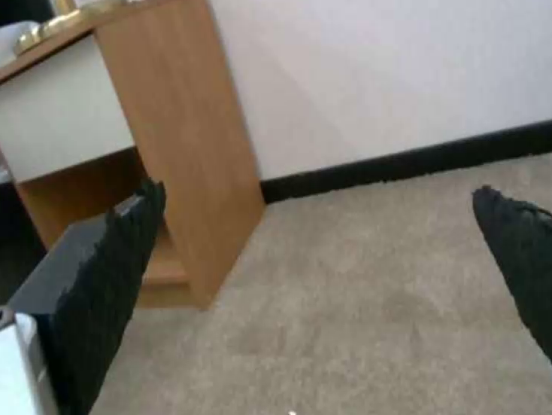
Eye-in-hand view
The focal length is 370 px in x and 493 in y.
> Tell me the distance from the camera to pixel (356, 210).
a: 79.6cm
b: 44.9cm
a
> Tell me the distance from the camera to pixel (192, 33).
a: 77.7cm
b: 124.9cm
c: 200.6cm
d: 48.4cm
a
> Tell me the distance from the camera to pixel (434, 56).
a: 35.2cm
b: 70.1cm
b
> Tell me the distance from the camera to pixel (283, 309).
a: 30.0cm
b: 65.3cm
b
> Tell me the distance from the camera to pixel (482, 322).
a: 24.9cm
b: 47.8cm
b
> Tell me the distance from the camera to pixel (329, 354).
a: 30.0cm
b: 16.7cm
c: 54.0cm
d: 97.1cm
c
